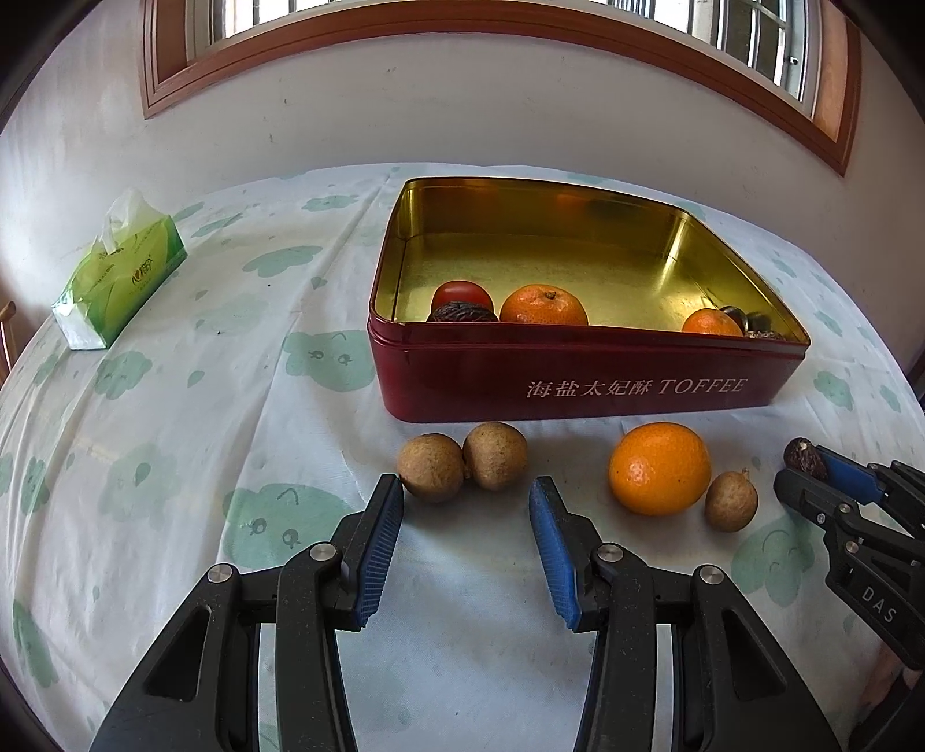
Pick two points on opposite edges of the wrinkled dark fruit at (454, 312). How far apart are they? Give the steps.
Actual size ≈ 2.4 cm
Edges: (433, 312), (491, 312)
Size in the image = 491 - 433 = 58 px
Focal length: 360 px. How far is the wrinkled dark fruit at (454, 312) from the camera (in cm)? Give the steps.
Depth = focal length × actual size / size in the image = 360 × 2.4 / 58 = 14.9 cm
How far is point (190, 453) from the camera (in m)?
0.130
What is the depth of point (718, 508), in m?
0.110
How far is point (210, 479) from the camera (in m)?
0.124
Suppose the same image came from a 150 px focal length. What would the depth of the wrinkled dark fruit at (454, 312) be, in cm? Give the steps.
Depth = focal length × actual size / size in the image = 150 × 2.4 / 58 = 6.2 cm
